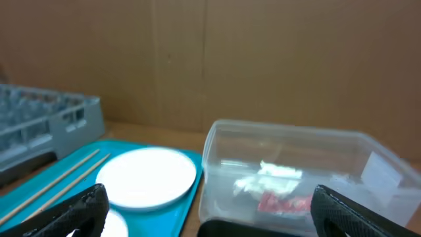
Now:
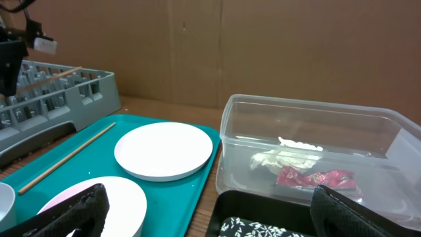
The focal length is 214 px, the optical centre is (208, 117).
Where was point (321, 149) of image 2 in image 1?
[300, 173]
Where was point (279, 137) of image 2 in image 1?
[261, 161]
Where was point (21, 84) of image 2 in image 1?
[2, 111]
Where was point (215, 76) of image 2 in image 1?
[199, 101]
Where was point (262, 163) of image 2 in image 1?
[244, 189]
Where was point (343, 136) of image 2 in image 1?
[322, 159]
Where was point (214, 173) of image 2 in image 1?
[198, 200]
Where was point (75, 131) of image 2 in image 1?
[56, 159]
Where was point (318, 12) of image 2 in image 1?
[292, 44]
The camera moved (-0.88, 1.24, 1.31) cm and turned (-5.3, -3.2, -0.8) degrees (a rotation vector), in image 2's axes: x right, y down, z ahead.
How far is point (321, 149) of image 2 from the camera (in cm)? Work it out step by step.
Match in image 1: (300, 173)
Lens distortion: small
Corrected for the turn = (300, 173) rotated by (5.3, 3.2, 0.8) degrees = (312, 155)
Shift in x = 312 - 321 = -9 px, too small to triangulate
Depth by eye ≈ 45.1 cm
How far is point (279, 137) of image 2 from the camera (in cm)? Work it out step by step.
Match in image 1: (261, 161)
Lens distortion: small
Corrected for the turn = (261, 161) rotated by (5.3, 3.2, 0.8) degrees = (273, 142)
Shift in x = 273 - 279 = -6 px, too small to triangulate
Depth by eye ≈ 47.1 cm
